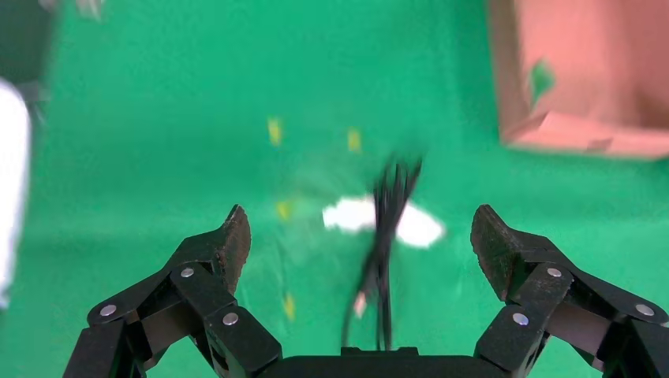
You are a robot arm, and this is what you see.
[request] Distance between pixel (526, 28) and pixel (13, 138) please
Give it in cm. Answer in JSON.
[reply] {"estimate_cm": 47.6}
[request] Compute the depth of pixel (526, 28) in camera coordinates. Give it in cm. Answer in JSON.
[reply] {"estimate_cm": 36.2}
[request] Camera distance of pixel (353, 327) (cm)? Answer in JSON.
[reply] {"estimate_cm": 26.5}
[request] Give me the range from the camera to pixel (375, 270). Give it in cm. Answer in JSON.
[reply] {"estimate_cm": 27.8}
[request] Depth check: which is nearer the camera, pixel (584, 255) or pixel (13, 138)? Answer in JSON.
[reply] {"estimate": "pixel (13, 138)"}
[request] Please tell me the depth of pixel (548, 159) as seen from the camera. Give it in cm. Answer in JSON.
[reply] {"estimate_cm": 33.3}
[request] Find the real distance, not the image one, between pixel (375, 270) and pixel (584, 255). Give it in cm. Answer in JSON.
[reply] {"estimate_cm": 20.0}
